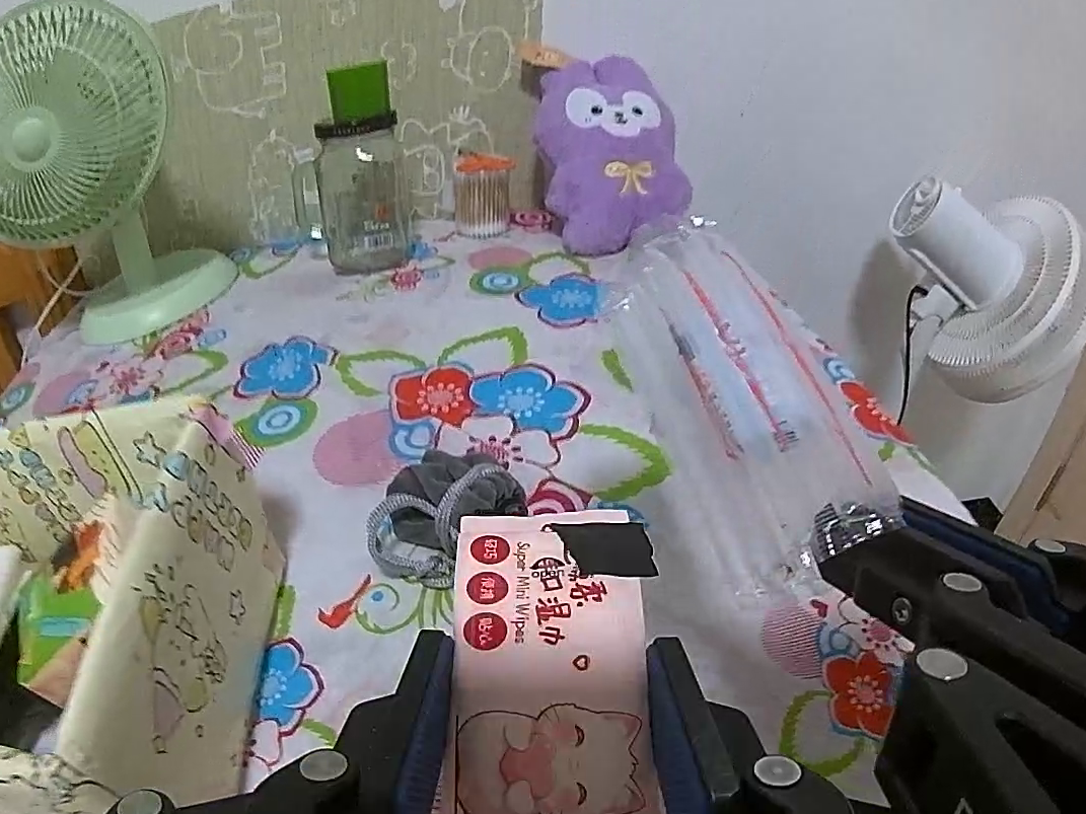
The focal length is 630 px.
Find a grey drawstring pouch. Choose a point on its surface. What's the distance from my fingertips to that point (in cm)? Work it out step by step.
Where the fingertips would meet: at (542, 651), depth ≈ 13.1 cm
Grey drawstring pouch: at (436, 507), depth ≈ 25.6 cm
Forward = object depth - fingertip depth = 25.6 - 13.1 = 12.5 cm
Right of the fingertips ≈ -4.4 cm
Down from the fingertips ≈ -2.7 cm
Distance = sqrt(forward^2 + right^2 + down^2) = sqrt(12.5^2 + (-4.4)^2 + (-2.7)^2) = 13.5 cm
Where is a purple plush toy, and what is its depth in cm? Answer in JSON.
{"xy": [608, 157], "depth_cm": 49.9}
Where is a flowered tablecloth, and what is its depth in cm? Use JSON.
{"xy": [436, 350], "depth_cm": 41.3}
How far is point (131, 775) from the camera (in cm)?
12.5
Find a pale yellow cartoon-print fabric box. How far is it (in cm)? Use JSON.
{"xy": [172, 583], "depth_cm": 16.5}
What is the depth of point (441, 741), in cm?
10.2
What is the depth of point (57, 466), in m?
0.210
